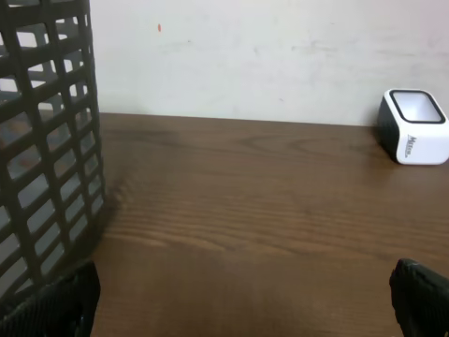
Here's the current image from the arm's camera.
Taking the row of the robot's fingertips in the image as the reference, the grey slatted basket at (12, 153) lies above it.
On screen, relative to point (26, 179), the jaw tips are lower.
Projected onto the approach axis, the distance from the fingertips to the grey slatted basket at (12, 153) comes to 9.8 cm.
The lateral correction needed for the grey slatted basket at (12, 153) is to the left.
